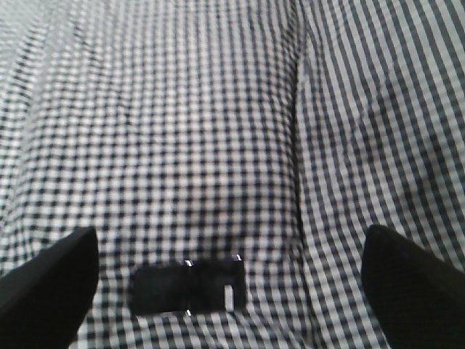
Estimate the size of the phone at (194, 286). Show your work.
True size ≈ 16.5 cm
Edges: (128, 293), (245, 282)
Apparent size = sqrt((245 - 128)^2 + (293 - 282)^2) = 118 px
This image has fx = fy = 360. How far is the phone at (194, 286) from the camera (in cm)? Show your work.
Distance = focal length * true size / apparent size = 360 * 16.5 / 118 = 50.3 cm
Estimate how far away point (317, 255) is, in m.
0.565
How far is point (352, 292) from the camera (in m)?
0.529
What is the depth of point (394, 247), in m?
0.147
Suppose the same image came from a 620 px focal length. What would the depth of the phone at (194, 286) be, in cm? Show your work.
Distance = focal length * true size / apparent size = 620 * 16.5 / 118 = 86.7 cm
